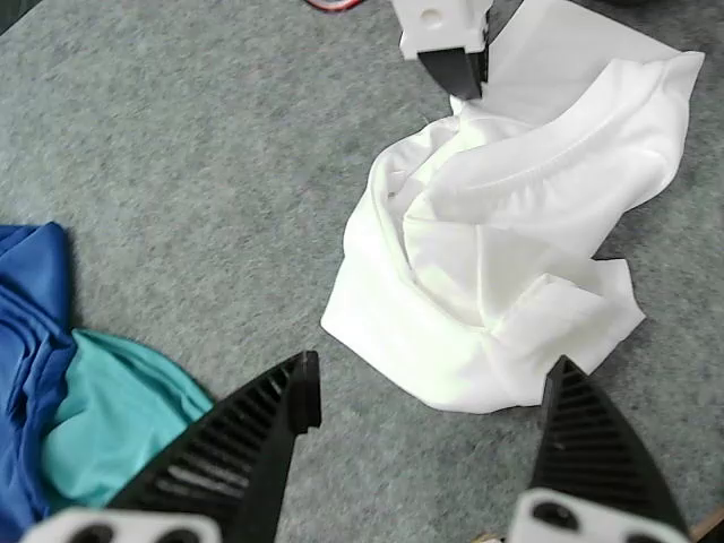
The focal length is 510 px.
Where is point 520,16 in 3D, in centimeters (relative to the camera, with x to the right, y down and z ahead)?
(10.1, -14.8, 30.5)

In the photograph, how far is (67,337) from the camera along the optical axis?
31.5 cm

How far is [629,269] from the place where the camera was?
262mm

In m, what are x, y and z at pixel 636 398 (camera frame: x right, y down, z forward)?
(0.137, 0.063, 0.249)

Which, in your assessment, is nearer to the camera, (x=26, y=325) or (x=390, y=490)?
(x=390, y=490)

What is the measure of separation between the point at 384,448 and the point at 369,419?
1.7 centimetres

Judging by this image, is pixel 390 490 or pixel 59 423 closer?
pixel 390 490

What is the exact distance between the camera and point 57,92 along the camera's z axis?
383mm

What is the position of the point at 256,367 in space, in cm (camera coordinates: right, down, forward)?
(-5.4, 5.8, 29.8)

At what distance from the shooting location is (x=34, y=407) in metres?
0.298

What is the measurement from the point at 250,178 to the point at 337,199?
61mm

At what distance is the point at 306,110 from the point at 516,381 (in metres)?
0.214

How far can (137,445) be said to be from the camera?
0.946ft

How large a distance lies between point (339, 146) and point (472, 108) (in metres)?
0.081

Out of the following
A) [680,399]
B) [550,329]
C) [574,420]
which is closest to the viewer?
[574,420]

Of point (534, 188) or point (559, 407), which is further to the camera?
point (534, 188)

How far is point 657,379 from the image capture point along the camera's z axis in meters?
0.248

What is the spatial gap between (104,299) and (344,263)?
0.169m

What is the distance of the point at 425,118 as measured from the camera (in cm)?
30.6

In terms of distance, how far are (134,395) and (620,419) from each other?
0.898 ft

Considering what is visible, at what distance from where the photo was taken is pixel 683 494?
235 mm

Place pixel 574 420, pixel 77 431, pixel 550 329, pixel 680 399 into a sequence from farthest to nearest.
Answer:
pixel 77 431 > pixel 680 399 > pixel 550 329 > pixel 574 420

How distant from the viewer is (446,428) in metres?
0.266
